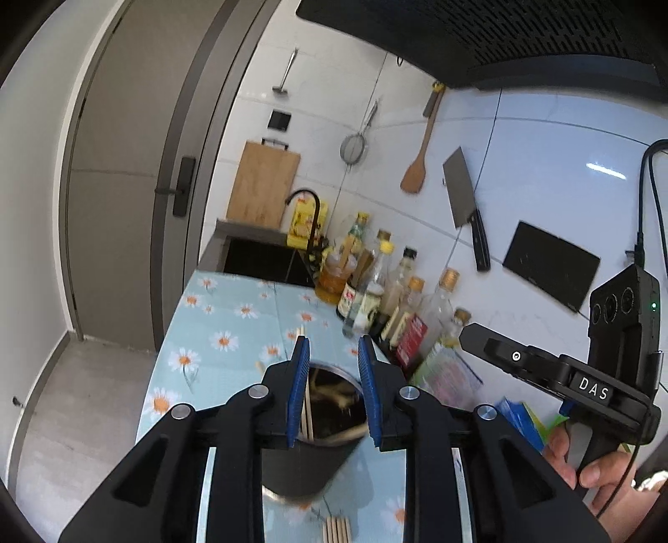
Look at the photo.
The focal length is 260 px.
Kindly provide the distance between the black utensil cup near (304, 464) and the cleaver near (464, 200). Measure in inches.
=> Around 21.2in.
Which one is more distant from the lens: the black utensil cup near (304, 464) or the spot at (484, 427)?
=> The black utensil cup near (304, 464).
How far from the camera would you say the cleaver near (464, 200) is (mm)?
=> Around 484mm.
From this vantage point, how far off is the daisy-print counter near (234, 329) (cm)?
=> Around 51.1cm.
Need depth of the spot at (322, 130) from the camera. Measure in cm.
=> Around 103.6cm.
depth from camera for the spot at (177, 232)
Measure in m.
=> Around 1.054m.
